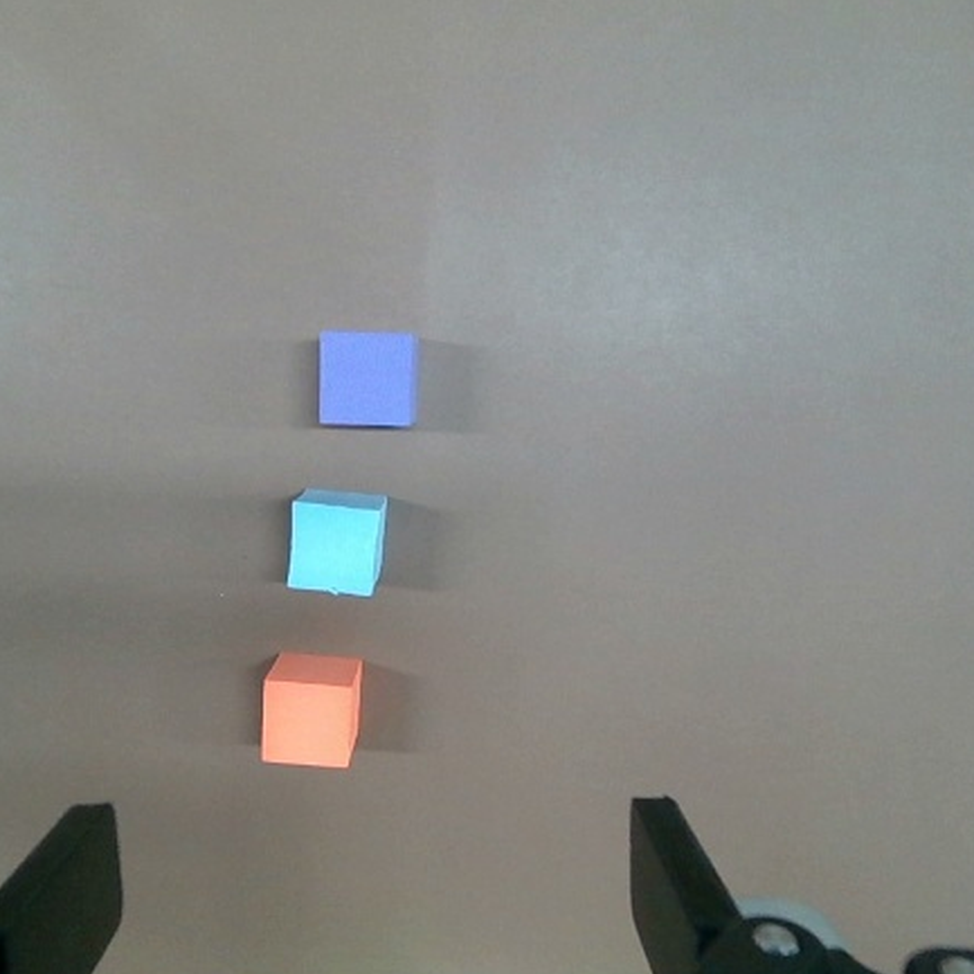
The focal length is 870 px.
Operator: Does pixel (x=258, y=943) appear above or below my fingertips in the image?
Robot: below
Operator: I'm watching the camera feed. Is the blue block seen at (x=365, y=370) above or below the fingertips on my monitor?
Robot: above
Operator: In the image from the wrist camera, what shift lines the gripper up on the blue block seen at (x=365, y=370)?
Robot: left by 2.9 cm and up by 9.6 cm
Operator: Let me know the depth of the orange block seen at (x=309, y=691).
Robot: 60.1 cm
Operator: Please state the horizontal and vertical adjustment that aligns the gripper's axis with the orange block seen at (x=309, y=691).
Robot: left by 7.1 cm and down by 12.4 cm
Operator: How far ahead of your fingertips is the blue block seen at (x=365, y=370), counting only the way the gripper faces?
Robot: 41.4 cm
